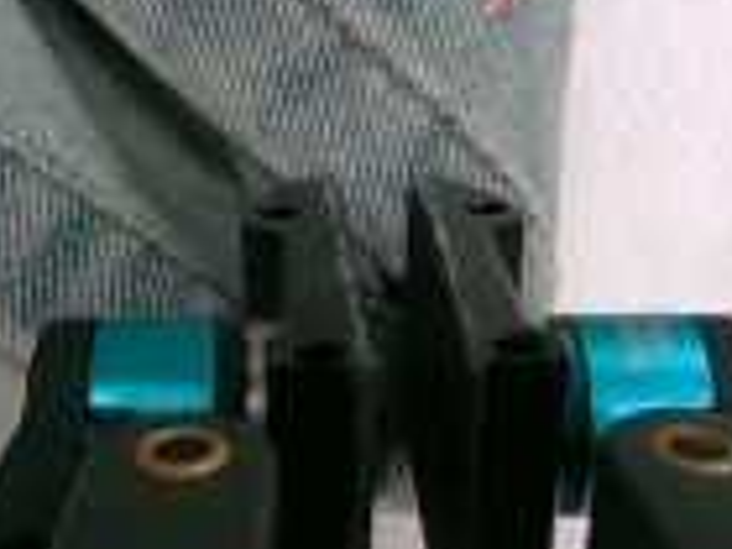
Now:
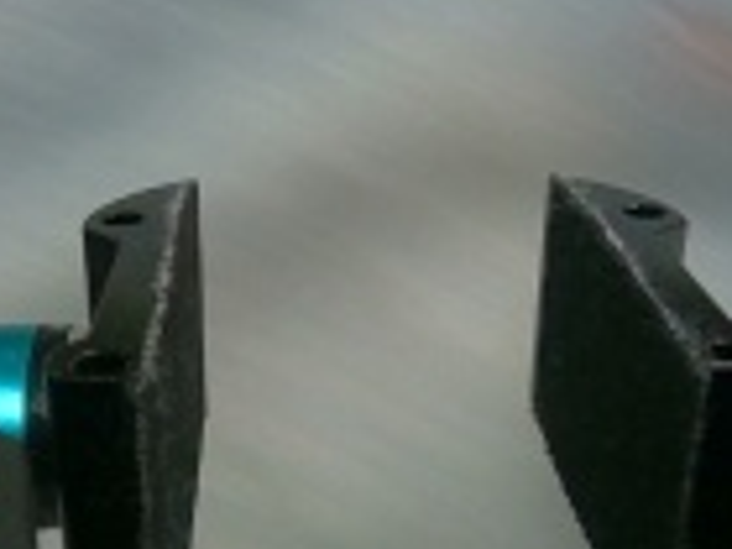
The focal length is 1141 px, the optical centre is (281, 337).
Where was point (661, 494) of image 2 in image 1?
on the gripper
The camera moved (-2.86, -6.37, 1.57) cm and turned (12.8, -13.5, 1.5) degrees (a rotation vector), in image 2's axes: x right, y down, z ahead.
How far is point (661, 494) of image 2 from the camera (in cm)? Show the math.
Match in image 1: it moves with the camera, so can't triangulate
Depth by eye ≈ 8.8 cm
